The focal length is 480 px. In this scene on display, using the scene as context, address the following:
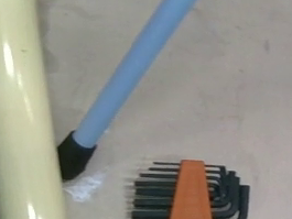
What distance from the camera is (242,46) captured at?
1.269ft

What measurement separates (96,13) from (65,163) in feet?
0.374

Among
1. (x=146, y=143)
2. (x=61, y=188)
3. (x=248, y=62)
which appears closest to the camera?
(x=61, y=188)

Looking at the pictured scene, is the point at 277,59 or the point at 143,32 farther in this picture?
the point at 277,59

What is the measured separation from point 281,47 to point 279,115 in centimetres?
6.5

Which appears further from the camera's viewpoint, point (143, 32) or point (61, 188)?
point (61, 188)

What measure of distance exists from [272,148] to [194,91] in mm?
75

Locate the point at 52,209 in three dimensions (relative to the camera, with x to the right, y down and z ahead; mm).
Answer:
(-48, 54, 267)

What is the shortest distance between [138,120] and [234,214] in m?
0.091

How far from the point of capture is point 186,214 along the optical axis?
30.4 centimetres

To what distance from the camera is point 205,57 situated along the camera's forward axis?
1.214 feet

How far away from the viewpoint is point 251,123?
0.363 m

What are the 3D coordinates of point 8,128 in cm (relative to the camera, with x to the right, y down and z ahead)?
(-6.8, 1.1, 27.0)

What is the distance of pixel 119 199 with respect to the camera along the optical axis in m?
0.307

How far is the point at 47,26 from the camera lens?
0.336 m

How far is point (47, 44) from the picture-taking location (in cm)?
33.1

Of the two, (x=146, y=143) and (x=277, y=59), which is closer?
(x=146, y=143)

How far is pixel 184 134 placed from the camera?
340 millimetres

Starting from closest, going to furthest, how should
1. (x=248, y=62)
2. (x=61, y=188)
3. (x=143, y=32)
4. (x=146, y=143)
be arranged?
1. (x=143, y=32)
2. (x=61, y=188)
3. (x=146, y=143)
4. (x=248, y=62)

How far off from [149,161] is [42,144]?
75mm

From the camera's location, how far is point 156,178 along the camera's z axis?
30.8 centimetres

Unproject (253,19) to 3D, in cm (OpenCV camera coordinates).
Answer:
(9.0, -7.6, 40.1)

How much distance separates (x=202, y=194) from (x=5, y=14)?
0.495 feet
